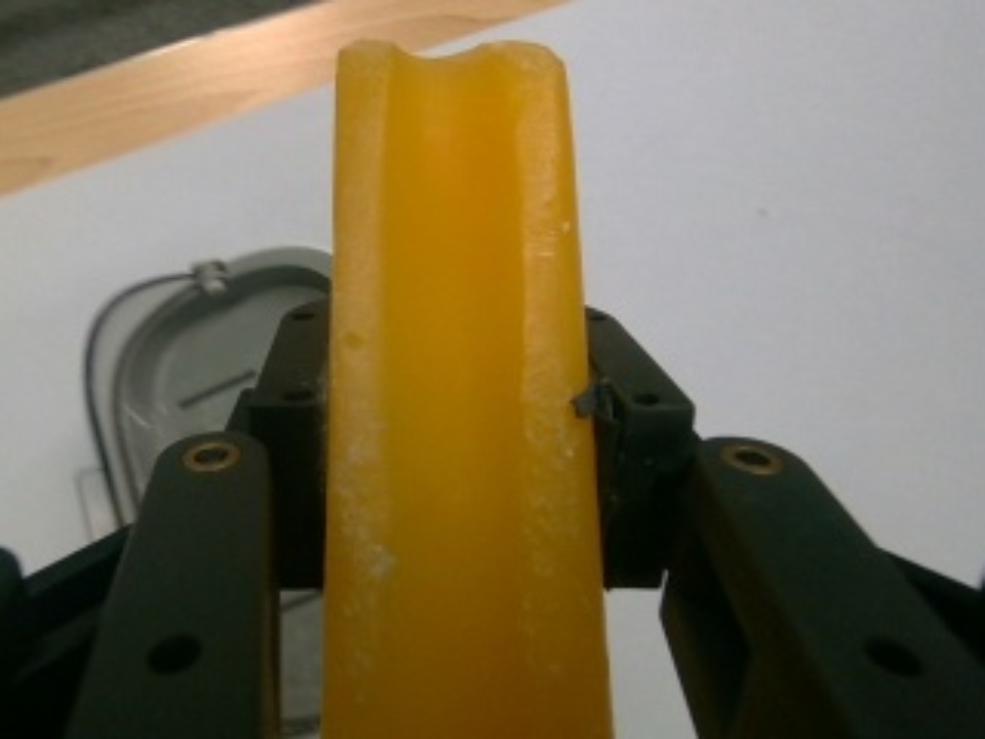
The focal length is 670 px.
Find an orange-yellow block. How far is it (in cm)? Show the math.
Pixel: (466, 657)
Opposite edges: (330, 391), (583, 391)
Span in the image = 583 - 330 = 253 px
Actual span: about 3.0 cm
Depth = focal length * actual span / span in the image = 670 * 3.0 / 253 = 7.9 cm
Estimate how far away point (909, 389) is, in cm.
25.0
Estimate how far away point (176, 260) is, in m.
0.241
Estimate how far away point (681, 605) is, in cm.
7.9
